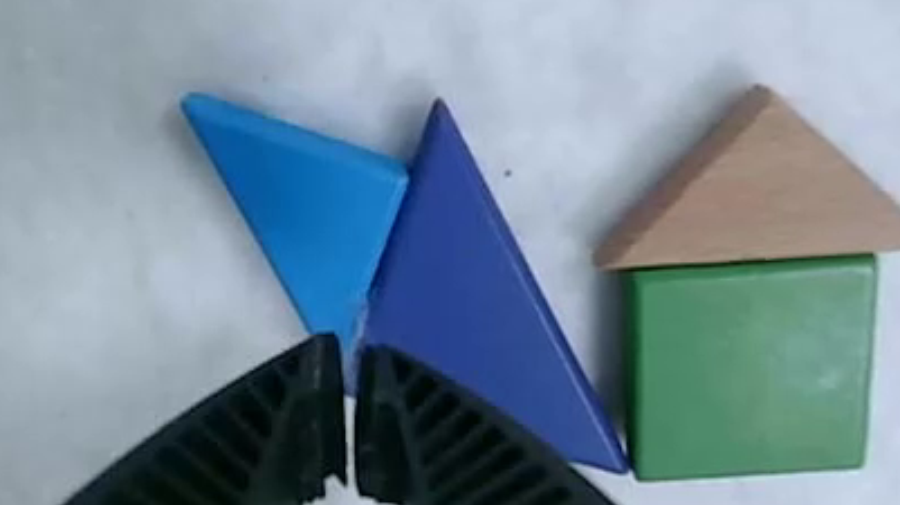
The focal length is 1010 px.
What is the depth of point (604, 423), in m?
0.155
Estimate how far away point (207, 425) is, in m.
0.113
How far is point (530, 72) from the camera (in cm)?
14.6
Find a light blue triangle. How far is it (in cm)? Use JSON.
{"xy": [306, 194], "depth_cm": 14.3}
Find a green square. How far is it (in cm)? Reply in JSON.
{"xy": [752, 364], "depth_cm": 14.9}
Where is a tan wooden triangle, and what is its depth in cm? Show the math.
Position in the image: (764, 194)
Edge pixels: (757, 86), (769, 258)
Apparent span = sqrt((769 - 757)**2 + (258 - 86)**2) = 172 px
Actual span ~ 2.4 cm
Distance from the camera = focal length * actual span / apparent span = 1010 * 2.4 / 172 = 14.1 cm
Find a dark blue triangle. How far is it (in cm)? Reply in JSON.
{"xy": [472, 297], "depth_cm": 14.7}
